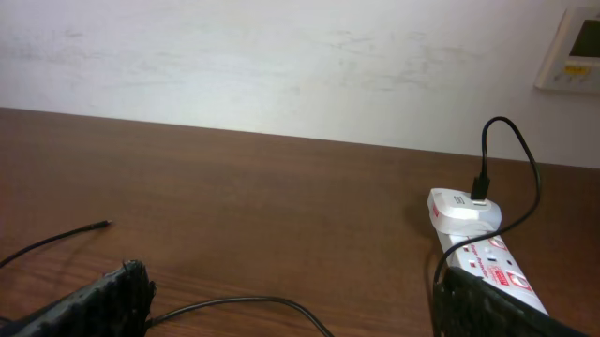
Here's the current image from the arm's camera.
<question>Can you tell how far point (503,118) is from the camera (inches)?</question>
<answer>~21.5 inches</answer>
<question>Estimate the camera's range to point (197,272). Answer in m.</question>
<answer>~0.313 meters</answer>
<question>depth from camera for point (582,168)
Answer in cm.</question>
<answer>~57.3 centimeters</answer>
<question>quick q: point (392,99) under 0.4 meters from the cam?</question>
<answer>no</answer>
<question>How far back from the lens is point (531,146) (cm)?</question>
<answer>~57.4 centimeters</answer>
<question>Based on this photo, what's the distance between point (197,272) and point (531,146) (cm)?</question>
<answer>~62.5 centimeters</answer>
